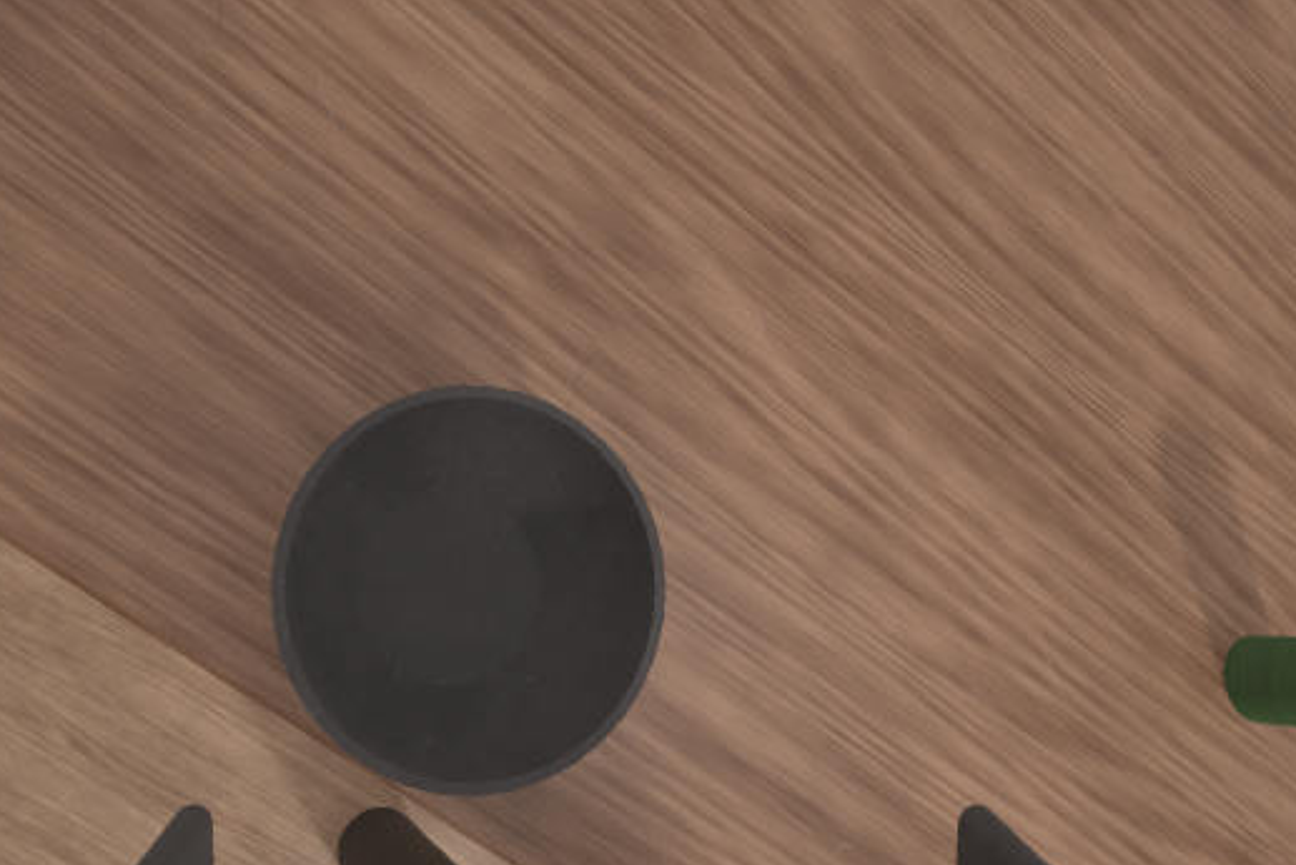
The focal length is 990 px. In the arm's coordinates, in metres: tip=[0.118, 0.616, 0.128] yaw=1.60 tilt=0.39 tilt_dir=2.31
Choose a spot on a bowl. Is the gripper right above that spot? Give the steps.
Bowl: at (467, 590)
Where the gripper would land: (416, 743)
Gap right in the picture ≈ 0.016 m
Gap up in the picture ≈ 0.039 m
Picture right, in the arm's axes = (cos(yaw), sin(yaw)) = (cos(1.60), sin(1.60)) = (-0.029, 1.000)
Picture up, in the arm's axes = (-sin(yaw), cos(yaw)) = (-1.000, -0.029)
Move = gap right * picture right + gap up * picture up = 0.016 * (-0.029, 1.000) + 0.039 * (-1.000, -0.029) = (-0.039, 0.015) m
Goal = tip + move = (0.118, 0.616) + (-0.039, 0.015) = (0.079, 0.631) m
Length of the move = sqrt((-0.039)^2 + 0.015^2) = 0.042 m
Lined up (within 0.02 m)? 0.042 >= 0.02, so no
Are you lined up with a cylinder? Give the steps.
Cylinder: at (1289, 680)
Where the gripper would land: (416, 743)
Gap right in the picture ≈ 0.300 m
Gap up in the picture ≈ 0.012 m
Picture right, in the arm's axes = (cos(yaw), sin(yaw)) = (cos(1.60), sin(1.60)) = (-0.029, 1.000)
Picture up, in the arm's axes = (-sin(yaw), cos(yaw)) = (-1.000, -0.029)
Move = gap right * picture right + gap up * picture up = 0.300 * (-0.029, 1.000) + 0.012 * (-1.000, -0.029) = (-0.021, 0.300) m
Goal = tip + move = (0.118, 0.616) + (-0.021, 0.300) = (0.097, 0.916) m
Length of the move = sqrt((-0.021)^2 + 0.300^2) = 0.301 m
Lined up (within 0.02 m)? 0.301 >= 0.02, so no
